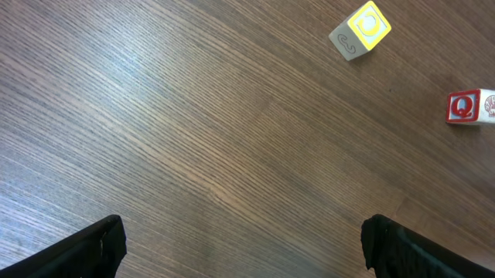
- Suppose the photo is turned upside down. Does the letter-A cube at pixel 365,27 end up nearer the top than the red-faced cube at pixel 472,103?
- No.
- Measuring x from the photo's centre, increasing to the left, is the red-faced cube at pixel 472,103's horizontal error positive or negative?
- Negative.
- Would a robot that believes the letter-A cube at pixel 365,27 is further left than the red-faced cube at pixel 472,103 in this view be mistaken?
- No.
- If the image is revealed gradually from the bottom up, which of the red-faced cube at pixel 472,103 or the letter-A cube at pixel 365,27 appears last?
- The letter-A cube.
